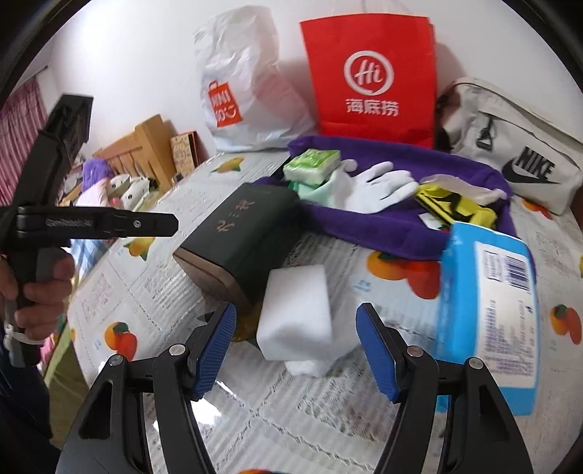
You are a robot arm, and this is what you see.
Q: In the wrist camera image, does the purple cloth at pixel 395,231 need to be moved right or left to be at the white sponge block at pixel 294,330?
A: left
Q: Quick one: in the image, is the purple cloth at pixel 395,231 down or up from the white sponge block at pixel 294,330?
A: up
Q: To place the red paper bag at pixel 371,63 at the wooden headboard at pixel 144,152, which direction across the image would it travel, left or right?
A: left
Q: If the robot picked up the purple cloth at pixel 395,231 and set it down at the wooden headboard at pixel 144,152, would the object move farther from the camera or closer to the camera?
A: farther
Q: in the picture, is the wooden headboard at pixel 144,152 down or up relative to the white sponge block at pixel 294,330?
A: up
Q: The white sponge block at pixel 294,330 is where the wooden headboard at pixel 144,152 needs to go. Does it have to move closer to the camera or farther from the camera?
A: closer
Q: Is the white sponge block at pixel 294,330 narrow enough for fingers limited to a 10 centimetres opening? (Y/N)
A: Y
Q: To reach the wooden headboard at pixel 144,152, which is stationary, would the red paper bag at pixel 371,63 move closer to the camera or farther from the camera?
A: farther
